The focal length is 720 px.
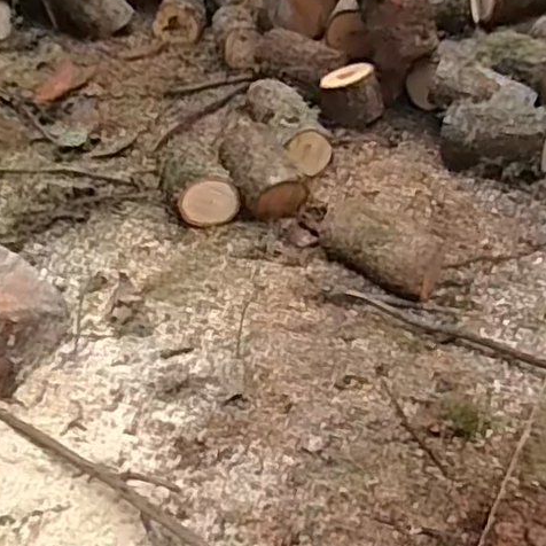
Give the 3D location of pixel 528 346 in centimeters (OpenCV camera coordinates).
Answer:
(41.8, 12.2, 116.2)

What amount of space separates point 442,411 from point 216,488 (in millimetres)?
342

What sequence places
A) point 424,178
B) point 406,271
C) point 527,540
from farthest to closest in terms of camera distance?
point 424,178
point 406,271
point 527,540

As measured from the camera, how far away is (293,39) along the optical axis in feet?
6.034

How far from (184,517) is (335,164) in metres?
0.947

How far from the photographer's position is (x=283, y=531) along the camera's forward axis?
930 millimetres

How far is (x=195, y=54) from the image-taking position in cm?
219.9

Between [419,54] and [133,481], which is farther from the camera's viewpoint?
[419,54]

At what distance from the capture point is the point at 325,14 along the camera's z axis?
189.4 cm

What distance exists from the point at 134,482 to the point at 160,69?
144.0cm

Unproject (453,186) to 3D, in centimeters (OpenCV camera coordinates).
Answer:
(38.3, -18.0, 152.2)

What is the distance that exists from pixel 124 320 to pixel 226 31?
3.585 ft

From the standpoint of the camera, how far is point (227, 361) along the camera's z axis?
1.186 m

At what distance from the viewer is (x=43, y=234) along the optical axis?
1524mm

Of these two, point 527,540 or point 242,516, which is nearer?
point 527,540

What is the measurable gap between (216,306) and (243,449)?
0.326 metres

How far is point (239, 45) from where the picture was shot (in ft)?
6.599

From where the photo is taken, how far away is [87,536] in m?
0.967

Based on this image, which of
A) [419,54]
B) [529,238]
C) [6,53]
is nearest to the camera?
[529,238]

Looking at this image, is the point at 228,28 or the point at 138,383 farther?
the point at 228,28

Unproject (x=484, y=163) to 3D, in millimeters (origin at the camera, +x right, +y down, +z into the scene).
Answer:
(448, -229, 1523)

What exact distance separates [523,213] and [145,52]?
1325 millimetres

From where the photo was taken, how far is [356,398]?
108.9 centimetres
